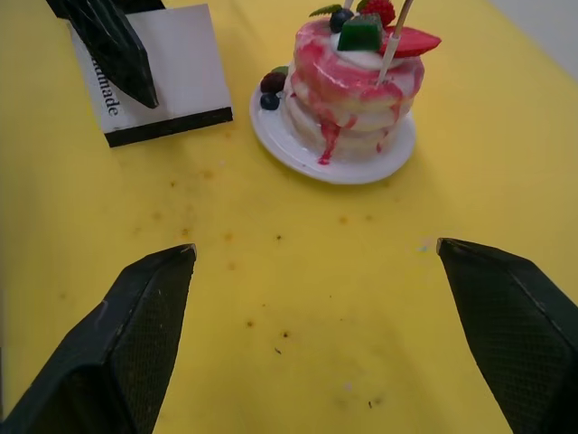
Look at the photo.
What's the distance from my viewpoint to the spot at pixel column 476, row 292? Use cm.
Around 8.4 cm.

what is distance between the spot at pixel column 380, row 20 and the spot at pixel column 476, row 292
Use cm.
Around 16.3 cm.

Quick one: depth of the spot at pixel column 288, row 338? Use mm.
Around 178 mm.

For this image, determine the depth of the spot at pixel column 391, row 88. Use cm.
Around 19.2 cm.

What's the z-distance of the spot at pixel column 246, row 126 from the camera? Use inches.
Around 9.9 in.

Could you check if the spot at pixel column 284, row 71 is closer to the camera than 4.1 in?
No.

